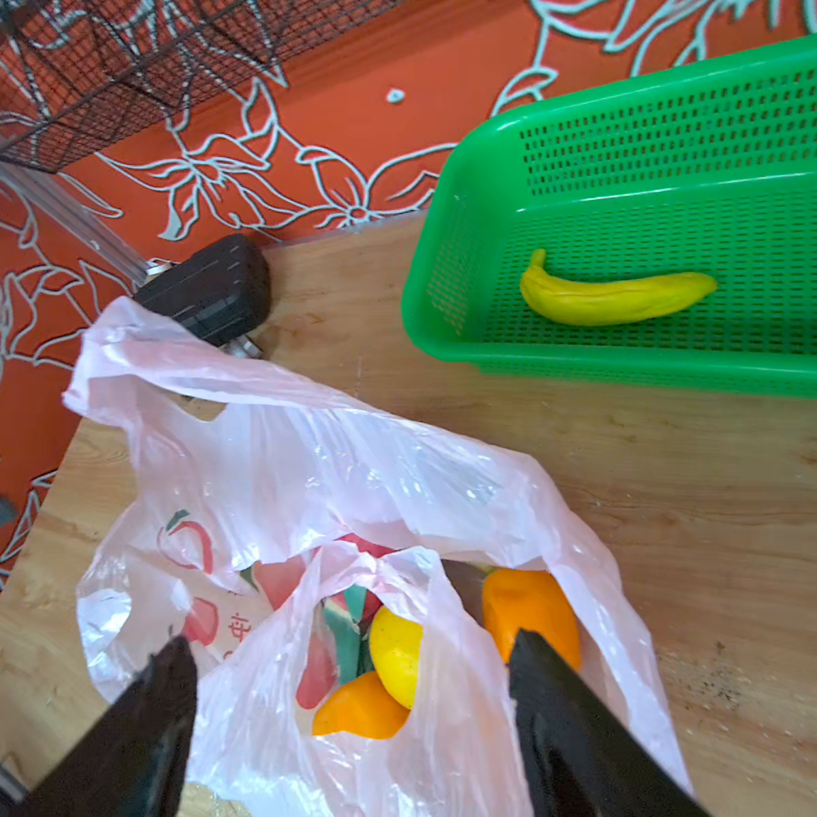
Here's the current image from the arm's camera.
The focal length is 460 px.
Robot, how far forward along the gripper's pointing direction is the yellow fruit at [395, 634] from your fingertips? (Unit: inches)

5.8 inches from the fingertips.

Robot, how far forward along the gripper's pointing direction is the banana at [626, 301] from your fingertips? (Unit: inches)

12.6 inches from the fingertips.

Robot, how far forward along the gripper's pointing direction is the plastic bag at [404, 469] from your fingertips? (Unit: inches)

5.5 inches from the fingertips.

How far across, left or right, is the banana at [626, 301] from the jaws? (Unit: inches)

For the banana at [626, 301]: 8.8 inches to the right.

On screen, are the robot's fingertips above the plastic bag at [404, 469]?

No.

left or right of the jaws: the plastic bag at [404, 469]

Hmm, right.

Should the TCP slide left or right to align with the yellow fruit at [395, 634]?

Right, judging by the image.

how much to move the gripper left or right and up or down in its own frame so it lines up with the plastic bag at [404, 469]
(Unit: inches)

Aligning the claw with the plastic bag at [404, 469] in the gripper's frame takes 0.9 inches to the right and 2.0 inches down.

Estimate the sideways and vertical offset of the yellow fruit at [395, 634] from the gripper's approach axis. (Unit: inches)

To center the yellow fruit at [395, 634] on the tool axis, the gripper moves 0.9 inches to the right and 7.0 inches down.

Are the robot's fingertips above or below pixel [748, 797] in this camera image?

The robot's fingertips appear above pixel [748, 797] in the camera image.

